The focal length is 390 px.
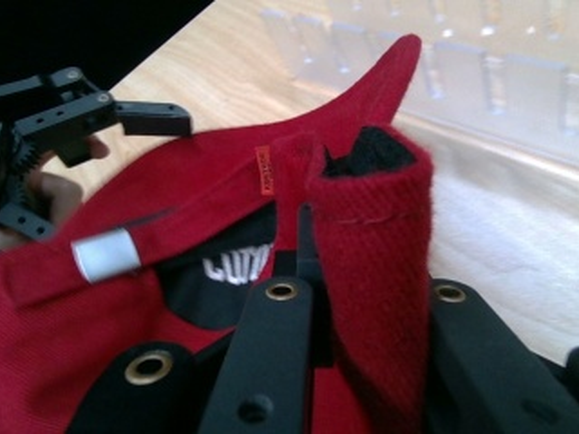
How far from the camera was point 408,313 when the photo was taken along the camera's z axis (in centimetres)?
6.5

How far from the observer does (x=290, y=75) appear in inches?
13.97

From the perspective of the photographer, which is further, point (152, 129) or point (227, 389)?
point (152, 129)

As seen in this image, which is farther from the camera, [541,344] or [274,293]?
[541,344]

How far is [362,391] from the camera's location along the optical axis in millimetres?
74

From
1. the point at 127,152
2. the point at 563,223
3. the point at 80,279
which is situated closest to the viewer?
the point at 80,279

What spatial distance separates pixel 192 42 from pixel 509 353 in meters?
0.487

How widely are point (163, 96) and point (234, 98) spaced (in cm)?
10.0

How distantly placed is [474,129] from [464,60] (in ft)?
0.178

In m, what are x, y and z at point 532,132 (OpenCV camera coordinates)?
(0.135, -0.047, 0.209)

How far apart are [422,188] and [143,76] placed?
48.2cm

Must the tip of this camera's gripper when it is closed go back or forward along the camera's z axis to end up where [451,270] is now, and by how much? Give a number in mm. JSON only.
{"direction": "forward", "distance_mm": 99}

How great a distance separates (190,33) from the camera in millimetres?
478

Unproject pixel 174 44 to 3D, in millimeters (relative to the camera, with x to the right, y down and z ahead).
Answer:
(-138, -209, 481)

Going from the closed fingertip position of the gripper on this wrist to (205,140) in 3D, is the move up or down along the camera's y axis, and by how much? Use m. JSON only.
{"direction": "up", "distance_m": 0.047}

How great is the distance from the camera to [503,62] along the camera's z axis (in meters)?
0.185

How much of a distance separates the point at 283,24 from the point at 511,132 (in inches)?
7.13

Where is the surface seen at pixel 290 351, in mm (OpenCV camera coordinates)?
(0, 21, 61)

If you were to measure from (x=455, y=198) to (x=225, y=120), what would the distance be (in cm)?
22.1

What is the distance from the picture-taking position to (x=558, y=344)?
174 millimetres

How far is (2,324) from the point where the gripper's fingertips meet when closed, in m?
0.121

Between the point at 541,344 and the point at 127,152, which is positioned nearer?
the point at 541,344

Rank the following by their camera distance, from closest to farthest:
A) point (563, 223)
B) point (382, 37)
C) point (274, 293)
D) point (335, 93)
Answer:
point (274, 293), point (563, 223), point (382, 37), point (335, 93)

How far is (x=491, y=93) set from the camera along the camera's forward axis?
207mm

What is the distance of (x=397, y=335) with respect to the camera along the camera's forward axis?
0.066 metres

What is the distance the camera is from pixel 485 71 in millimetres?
197

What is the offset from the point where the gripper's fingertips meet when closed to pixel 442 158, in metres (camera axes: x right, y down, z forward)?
(0.084, -0.044, 0.137)
